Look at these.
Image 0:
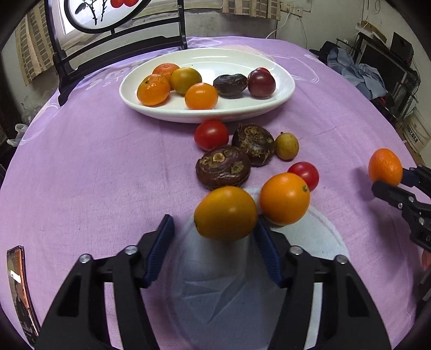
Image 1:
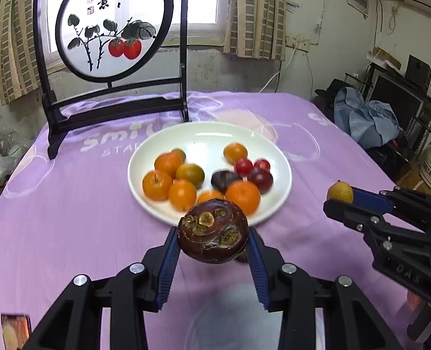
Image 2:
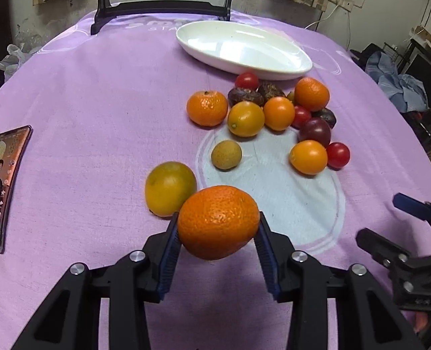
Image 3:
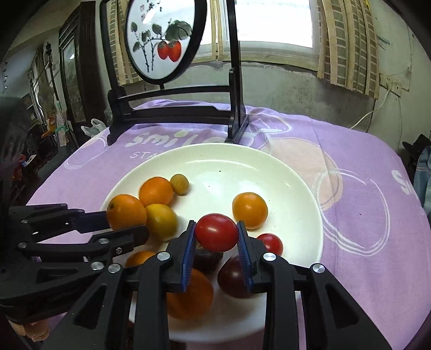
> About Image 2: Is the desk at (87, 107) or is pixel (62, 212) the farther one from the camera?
The desk at (87, 107) sits farther back.
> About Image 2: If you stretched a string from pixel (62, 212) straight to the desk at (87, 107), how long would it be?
It's about 0.135 m.
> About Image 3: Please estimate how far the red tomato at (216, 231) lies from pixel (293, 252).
Best guess: 0.091 m.
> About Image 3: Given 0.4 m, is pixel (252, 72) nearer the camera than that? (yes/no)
no
